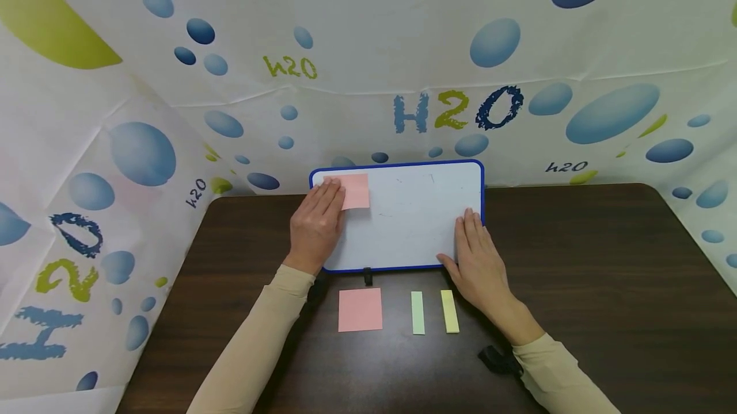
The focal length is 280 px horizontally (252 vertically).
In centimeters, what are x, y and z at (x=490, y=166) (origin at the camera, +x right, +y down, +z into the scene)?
(25.4, -10.0, 61.6)

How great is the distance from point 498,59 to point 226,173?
61.2cm

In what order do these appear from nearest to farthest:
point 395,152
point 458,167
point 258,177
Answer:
point 458,167 → point 395,152 → point 258,177

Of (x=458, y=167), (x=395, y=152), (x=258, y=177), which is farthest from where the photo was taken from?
(x=258, y=177)

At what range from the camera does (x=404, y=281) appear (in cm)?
51.9

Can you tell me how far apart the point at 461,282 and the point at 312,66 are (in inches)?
16.42

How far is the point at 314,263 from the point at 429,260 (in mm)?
206

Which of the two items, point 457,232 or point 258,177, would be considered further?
point 258,177

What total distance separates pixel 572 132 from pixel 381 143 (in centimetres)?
33.3

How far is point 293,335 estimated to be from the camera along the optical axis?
1.552 ft

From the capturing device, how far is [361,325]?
47.0 centimetres

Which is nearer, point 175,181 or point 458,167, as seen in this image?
point 458,167

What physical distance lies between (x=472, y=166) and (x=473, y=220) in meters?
0.10

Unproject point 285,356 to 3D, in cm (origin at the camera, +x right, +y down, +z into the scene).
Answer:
(-15.0, 27.5, 45.5)

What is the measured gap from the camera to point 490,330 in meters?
0.46

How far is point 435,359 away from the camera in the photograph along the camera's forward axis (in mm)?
433

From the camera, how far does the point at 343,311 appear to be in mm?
486

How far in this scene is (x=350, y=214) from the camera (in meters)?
0.48

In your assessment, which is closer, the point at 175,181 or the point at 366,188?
the point at 366,188

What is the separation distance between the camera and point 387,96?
1.334 ft

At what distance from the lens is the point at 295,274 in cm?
41.4

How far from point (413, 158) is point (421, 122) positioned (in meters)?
0.10

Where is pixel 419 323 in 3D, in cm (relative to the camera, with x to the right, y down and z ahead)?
(7.2, 21.9, 46.3)
